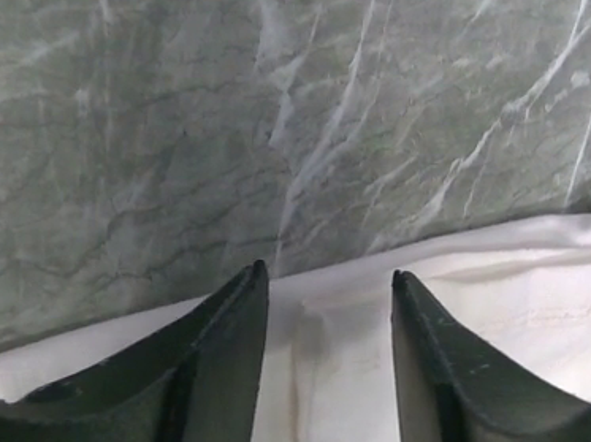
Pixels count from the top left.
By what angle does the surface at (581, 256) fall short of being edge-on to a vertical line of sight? 37°
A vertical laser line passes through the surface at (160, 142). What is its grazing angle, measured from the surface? 90°
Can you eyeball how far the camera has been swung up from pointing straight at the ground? 33°
